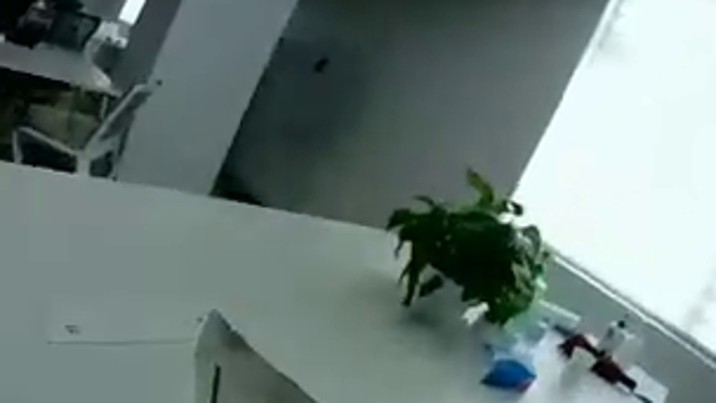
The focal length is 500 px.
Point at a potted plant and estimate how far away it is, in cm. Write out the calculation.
Pixel: (476, 248)
Endpoints: (436, 202), (503, 324)
Size in the image = √((503 − 436)² + (324 − 202)²) = 139 px
Physical size ≈ 34.3 cm
Depth = focal length × physical size ÷ size in the image = 500 × 34.3 ÷ 139 = 123.4 cm
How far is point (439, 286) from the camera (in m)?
1.158
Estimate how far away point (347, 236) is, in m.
1.552
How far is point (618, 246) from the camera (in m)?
2.387
